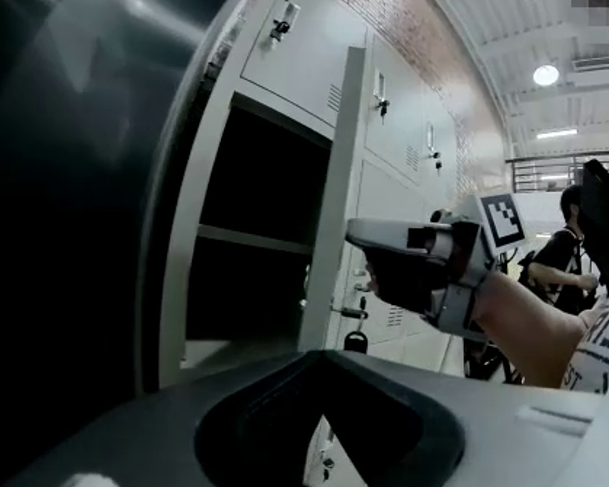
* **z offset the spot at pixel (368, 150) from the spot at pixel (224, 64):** 18 cm
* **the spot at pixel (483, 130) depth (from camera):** 249 cm
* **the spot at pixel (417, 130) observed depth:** 60 cm
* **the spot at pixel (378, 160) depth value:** 49 cm
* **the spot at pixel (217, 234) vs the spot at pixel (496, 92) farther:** The spot at pixel (496, 92)
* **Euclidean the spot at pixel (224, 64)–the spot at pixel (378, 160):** 38 cm
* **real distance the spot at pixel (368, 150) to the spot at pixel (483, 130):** 355 cm
